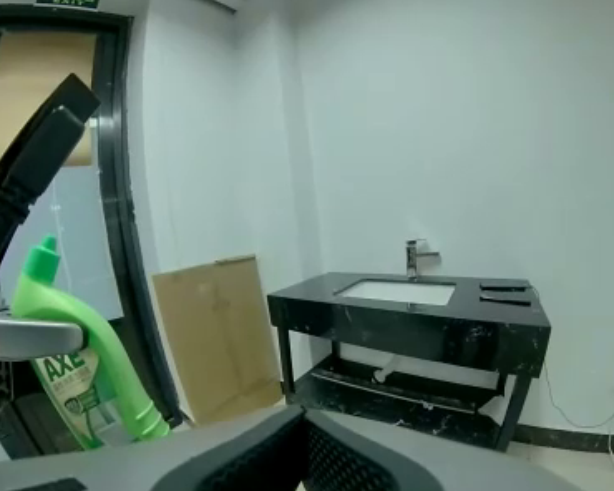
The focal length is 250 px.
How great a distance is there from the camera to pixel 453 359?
59.8 centimetres

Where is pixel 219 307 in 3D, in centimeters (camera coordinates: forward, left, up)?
(124.7, 46.1, -32.0)

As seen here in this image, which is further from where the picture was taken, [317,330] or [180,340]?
[180,340]

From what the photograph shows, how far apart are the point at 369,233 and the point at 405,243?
0.196 metres

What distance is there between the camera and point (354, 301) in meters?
0.841

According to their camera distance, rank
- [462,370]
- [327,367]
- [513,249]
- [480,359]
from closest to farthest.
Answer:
[480,359] → [513,249] → [462,370] → [327,367]

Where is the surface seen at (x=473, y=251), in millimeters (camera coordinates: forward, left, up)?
(966, -716, -7)

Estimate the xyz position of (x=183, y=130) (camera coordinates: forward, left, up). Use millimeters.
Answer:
(1167, 616, 596)

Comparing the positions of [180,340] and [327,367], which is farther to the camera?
[327,367]

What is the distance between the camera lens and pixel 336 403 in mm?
960

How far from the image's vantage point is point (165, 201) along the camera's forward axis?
109.2 centimetres

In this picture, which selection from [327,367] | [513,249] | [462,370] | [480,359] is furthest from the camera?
[327,367]

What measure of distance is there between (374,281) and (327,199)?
52.8 cm

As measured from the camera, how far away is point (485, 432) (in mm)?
629

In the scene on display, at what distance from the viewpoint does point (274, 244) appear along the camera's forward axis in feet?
4.598

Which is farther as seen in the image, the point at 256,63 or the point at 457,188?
the point at 256,63

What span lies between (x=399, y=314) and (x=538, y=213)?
28.85 inches

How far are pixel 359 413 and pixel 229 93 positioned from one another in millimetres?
1805

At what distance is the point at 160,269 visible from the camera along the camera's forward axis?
105.7 centimetres

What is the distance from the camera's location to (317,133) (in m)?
1.378

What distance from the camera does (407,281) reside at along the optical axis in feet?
3.443

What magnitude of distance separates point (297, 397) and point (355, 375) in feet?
1.075

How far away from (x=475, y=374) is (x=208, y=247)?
1.453m
